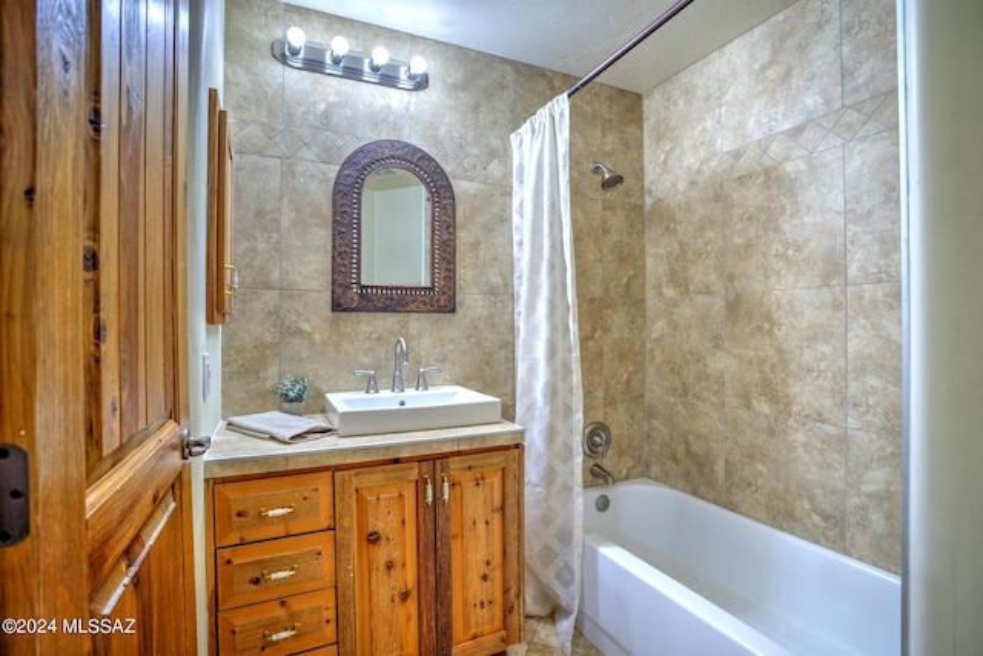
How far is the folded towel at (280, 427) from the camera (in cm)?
158.6
